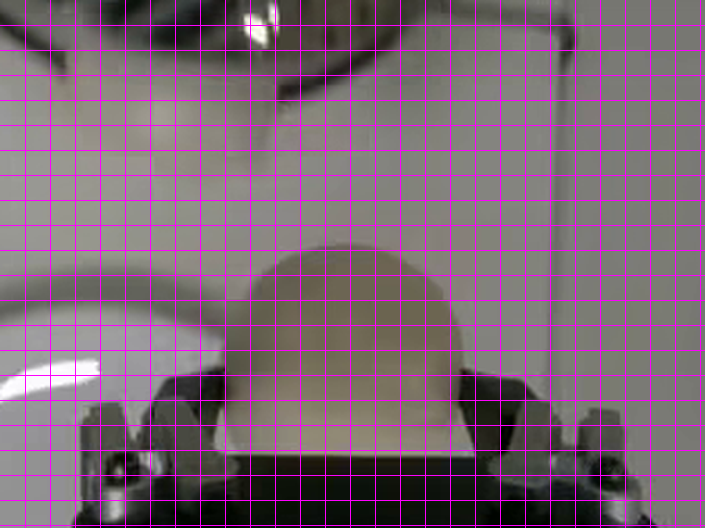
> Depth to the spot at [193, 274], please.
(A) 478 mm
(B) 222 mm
(A) 478 mm
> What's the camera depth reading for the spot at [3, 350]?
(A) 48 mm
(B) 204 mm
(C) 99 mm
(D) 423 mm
(D) 423 mm
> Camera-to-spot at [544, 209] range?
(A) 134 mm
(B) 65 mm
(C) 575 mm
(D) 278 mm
(C) 575 mm
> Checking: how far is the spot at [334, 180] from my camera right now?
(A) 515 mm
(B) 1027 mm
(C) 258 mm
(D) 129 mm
(A) 515 mm
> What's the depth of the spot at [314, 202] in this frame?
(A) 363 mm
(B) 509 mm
(B) 509 mm
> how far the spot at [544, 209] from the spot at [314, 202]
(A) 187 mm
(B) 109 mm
(A) 187 mm
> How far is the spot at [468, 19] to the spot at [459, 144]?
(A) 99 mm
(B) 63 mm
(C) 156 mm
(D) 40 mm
(A) 99 mm
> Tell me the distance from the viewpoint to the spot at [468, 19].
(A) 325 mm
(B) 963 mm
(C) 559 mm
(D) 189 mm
(C) 559 mm
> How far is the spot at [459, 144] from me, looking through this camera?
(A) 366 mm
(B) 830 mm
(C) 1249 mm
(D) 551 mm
(D) 551 mm
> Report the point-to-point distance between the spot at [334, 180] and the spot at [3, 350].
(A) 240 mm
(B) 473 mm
(A) 240 mm
